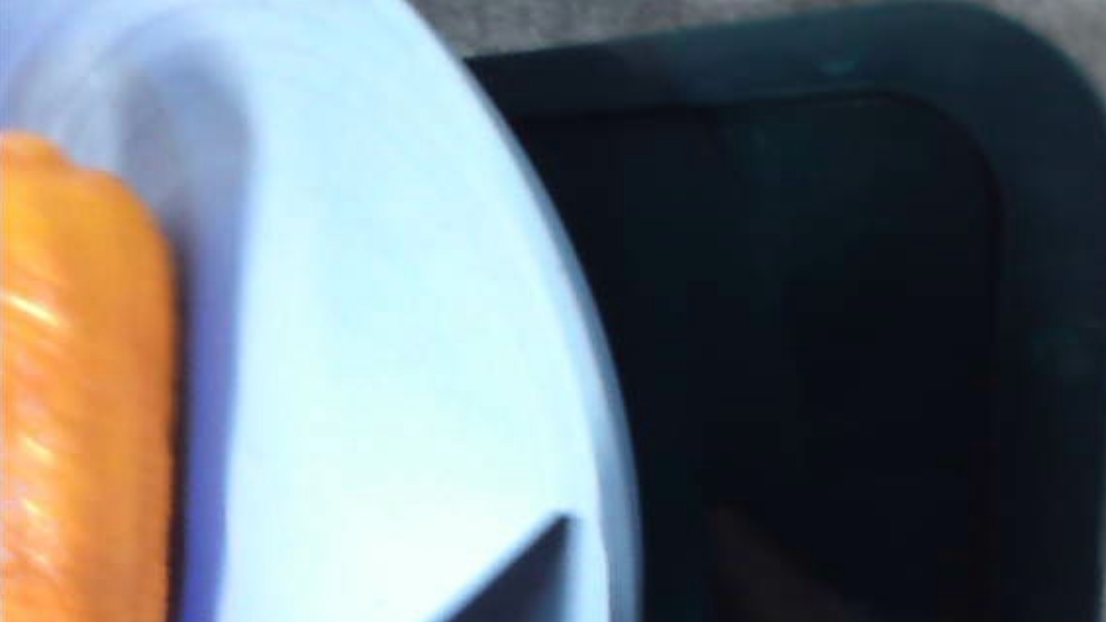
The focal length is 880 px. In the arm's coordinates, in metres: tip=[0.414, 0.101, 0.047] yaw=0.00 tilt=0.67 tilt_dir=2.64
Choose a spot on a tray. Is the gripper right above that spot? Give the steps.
Tray: at (842, 348)
Where the gripper would land: (681, 521)
Error right in the picture ~ 0.024 m
Error up in the picture ~ 0.028 m
Picture right, in the arm's axes = (cos(yaw), sin(yaw)) = (cos(0.00), sin(0.00)) = (1.000, 0.000)
Picture up, in the arm's axes = (-sin(yaw), cos(yaw)) = (0.000, 1.000)
Move = error right * picture right + error up * picture up = 0.024 * (1.000, 0.000) + 0.028 * (0.000, 1.000) = (0.024, 0.028) m
New position = tip + move = (0.414, 0.101) + (0.024, 0.028) = (0.438, 0.129) m
Distance to move = sqrt(0.024**2 + 0.028**2) = 0.037 m
Lined up (within 0.02 m)? 0.037 >= 0.02, so no
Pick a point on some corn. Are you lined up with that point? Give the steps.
Corn: at (75, 485)
Where the gripper would land: (681, 521)
Error right in the picture ~ -0.100 m
Error up in the picture ~ -0.002 m
Picture right, in the arm's axes = (cos(yaw), sin(yaw)) = (cos(0.00), sin(0.00)) = (1.000, 0.000)
Picture up, in the arm's axes = (-sin(yaw), cos(yaw)) = (0.000, 1.000)
Move = error right * picture right + error up * picture up = -0.100 * (1.000, 0.000) + (-0.002) * (0.000, 1.000) = (-0.100, -0.002) m
New position = tip + move = (0.414, 0.101) + (-0.100, -0.002) = (0.314, 0.099) m
Distance to move = sqrt((-0.100)**2 + (-0.002)**2) = 0.100 m
Lined up (within 0.02 m)? 0.100 >= 0.02, so no
